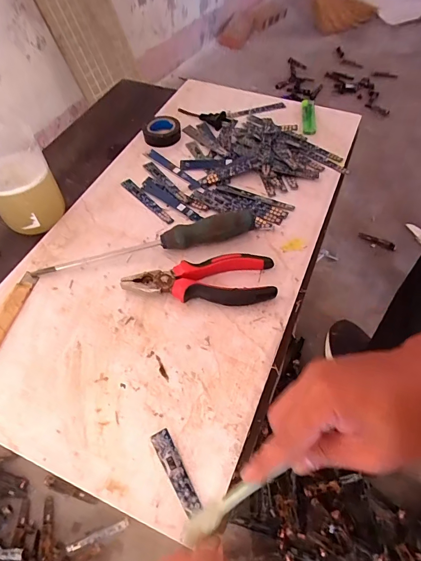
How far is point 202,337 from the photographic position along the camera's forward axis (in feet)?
1.185

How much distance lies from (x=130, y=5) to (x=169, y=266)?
47.47 inches

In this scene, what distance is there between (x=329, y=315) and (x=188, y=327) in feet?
1.980

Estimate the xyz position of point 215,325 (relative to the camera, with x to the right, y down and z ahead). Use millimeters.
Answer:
(5, 46, 368)

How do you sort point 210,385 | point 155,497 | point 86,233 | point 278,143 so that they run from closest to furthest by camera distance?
point 155,497, point 210,385, point 86,233, point 278,143

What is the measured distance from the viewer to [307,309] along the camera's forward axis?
898 millimetres

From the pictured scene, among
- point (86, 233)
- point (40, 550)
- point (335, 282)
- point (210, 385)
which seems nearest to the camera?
point (210, 385)

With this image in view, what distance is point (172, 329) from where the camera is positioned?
0.366m

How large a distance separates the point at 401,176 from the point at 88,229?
1076 millimetres

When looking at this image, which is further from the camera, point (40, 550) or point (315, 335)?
point (315, 335)

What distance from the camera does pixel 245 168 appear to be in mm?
483

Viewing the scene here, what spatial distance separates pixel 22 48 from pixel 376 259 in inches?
42.49

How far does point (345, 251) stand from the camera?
97.8 cm

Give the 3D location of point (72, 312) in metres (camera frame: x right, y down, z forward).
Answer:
(-0.142, 0.033, 0.380)

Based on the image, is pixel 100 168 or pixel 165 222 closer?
pixel 165 222

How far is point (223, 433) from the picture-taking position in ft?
1.017

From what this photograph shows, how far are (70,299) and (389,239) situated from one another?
88.2 cm

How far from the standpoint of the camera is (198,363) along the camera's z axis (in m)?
0.345

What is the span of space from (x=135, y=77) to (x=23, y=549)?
1183mm

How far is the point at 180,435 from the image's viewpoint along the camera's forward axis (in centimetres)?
30.9

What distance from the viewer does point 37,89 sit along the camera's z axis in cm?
104.2

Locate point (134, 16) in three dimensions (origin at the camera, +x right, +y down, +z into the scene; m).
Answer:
(-0.254, -0.886, 1.235)

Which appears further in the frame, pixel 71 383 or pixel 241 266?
pixel 241 266
